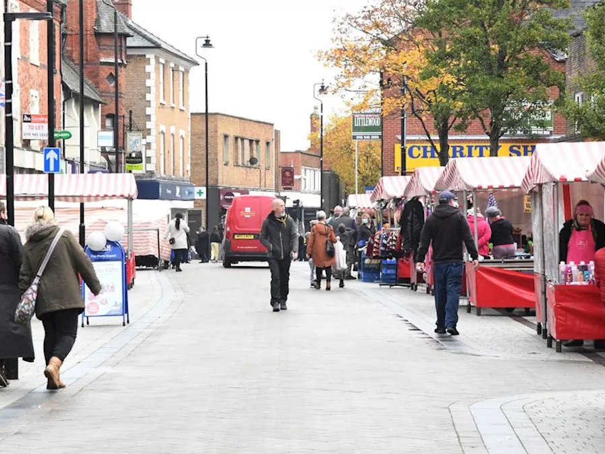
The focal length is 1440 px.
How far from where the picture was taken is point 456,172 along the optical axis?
25.6 m

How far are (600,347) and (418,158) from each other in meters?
44.4

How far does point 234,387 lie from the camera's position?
499 inches

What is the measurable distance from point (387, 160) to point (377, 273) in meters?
35.8

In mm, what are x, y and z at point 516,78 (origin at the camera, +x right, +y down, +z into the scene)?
(6191, -4314, 41695)

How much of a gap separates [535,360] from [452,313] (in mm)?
2894

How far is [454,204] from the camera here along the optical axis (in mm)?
19722

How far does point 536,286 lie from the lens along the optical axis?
60.4 ft

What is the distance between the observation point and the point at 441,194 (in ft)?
63.3

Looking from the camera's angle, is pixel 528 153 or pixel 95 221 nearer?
pixel 95 221

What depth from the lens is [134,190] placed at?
28.8m

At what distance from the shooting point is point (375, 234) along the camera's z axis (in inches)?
1340

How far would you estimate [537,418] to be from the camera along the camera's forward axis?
1073 cm

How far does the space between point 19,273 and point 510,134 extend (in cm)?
3522

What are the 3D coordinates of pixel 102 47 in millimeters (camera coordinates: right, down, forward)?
(-10205, -9139, 73038)

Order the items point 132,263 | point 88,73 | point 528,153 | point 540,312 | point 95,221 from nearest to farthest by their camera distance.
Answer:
point 540,312 < point 132,263 < point 95,221 < point 528,153 < point 88,73

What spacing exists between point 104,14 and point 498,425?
6562cm

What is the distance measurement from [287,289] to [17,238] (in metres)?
11.5

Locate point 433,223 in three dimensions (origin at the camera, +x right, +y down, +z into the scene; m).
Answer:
(1.72, -0.05, 18.98)

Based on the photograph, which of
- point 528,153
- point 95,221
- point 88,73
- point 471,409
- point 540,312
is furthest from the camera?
point 88,73

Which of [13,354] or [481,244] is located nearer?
[13,354]

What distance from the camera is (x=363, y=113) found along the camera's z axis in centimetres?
4966
